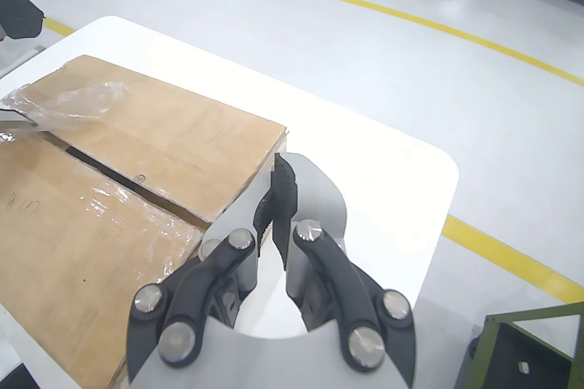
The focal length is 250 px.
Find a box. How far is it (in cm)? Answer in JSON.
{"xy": [65, 221], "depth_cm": 19.9}
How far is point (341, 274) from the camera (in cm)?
7.2
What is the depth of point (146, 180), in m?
0.208
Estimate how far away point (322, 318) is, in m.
0.075
